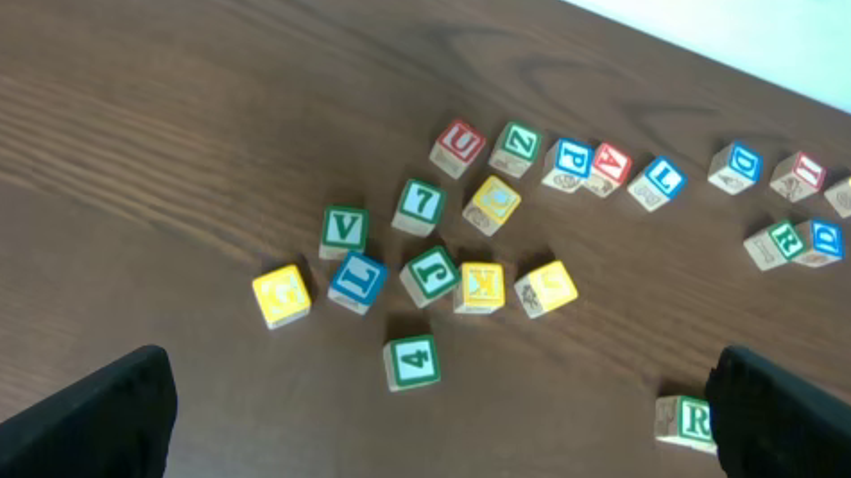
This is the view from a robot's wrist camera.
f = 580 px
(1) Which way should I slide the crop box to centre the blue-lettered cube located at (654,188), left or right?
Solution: Right
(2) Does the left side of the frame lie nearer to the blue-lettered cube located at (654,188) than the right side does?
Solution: No
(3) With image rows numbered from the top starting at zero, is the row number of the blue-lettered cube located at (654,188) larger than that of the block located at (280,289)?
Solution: No
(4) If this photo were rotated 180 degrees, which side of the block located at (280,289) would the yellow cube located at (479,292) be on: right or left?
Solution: Left
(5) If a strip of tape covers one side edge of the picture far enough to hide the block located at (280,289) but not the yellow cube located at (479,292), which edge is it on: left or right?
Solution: Left
